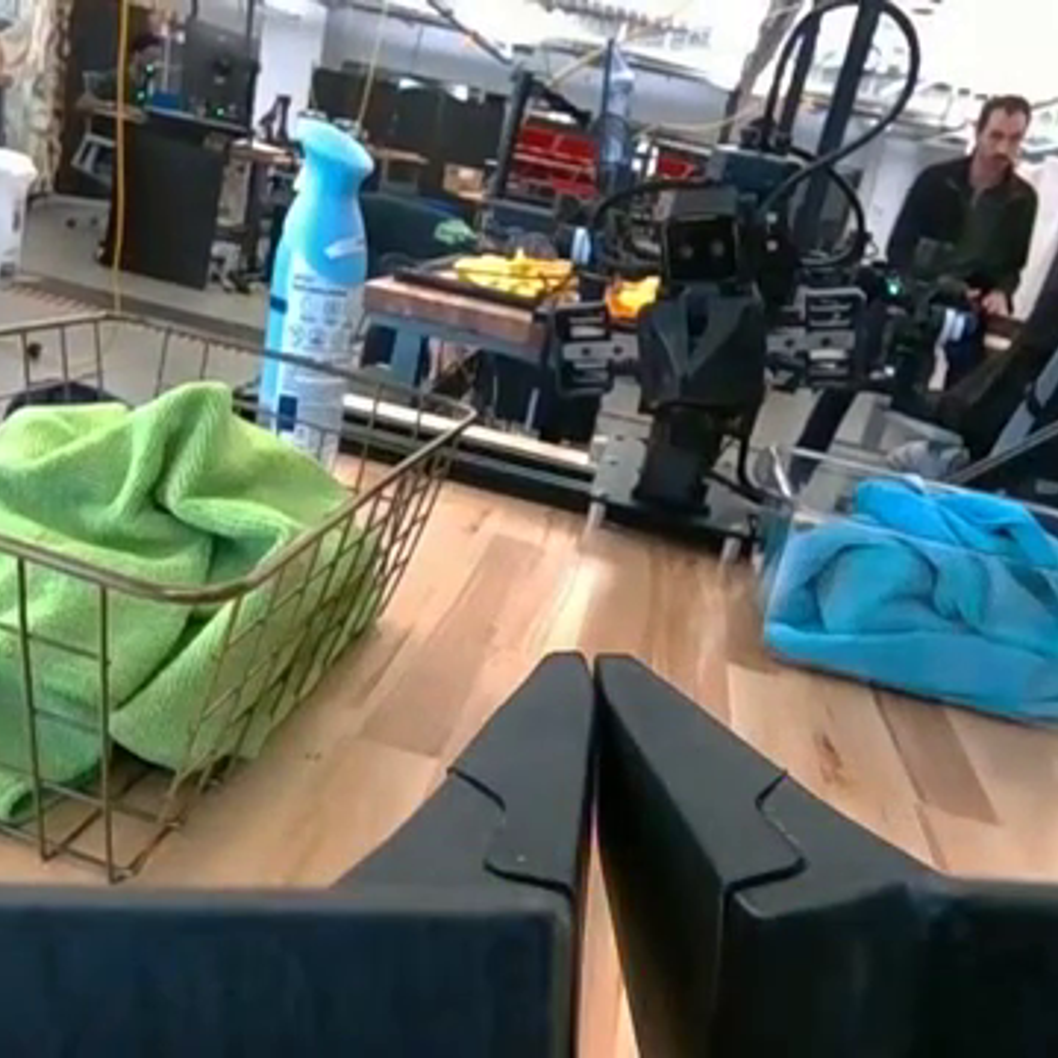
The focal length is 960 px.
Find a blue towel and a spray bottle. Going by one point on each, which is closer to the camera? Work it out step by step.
Blue towel: at (927, 601), depth ≈ 56.1 cm
Spray bottle: at (318, 274), depth ≈ 62.5 cm
Compare the depths: 56.1 < 62.5
Closer: blue towel
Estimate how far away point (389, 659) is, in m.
0.494
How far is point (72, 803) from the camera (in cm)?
34.6
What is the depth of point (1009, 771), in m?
0.512
